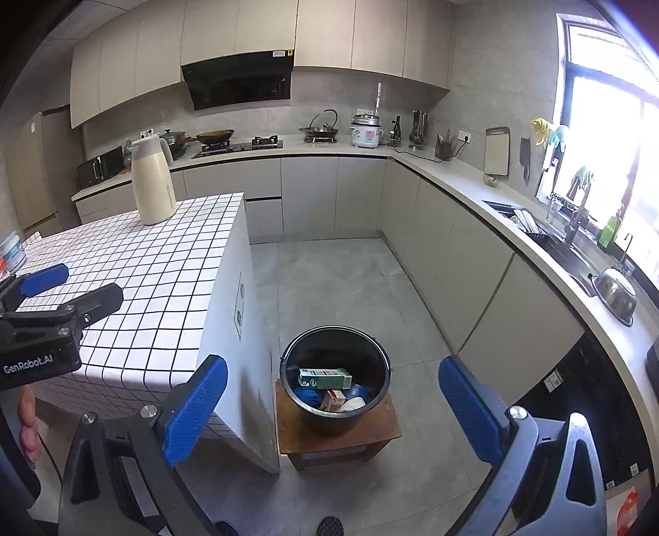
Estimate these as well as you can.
**Question:** closer to camera: the surface at column 351, row 230 or the surface at column 403, row 485? Return JSON.
**Answer:** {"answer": "surface at column 403, row 485"}

**Question:** closer to camera: the surface at column 344, row 225 or the surface at column 526, row 156? Return JSON.
**Answer:** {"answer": "surface at column 526, row 156"}

**Question:** closer to camera: the surface at column 212, row 85 or the surface at column 249, row 480? Return JSON.
**Answer:** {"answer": "surface at column 249, row 480"}

**Question:** Tell me the distance between the camera and the surface at column 351, row 201. Give it in m. Return JSON.
**Answer:** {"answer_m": 1.98}

**Question:** So how far is the surface at column 351, row 201 from the surface at column 344, row 225 (m)? Return JSON.
**Answer:** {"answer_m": 0.23}

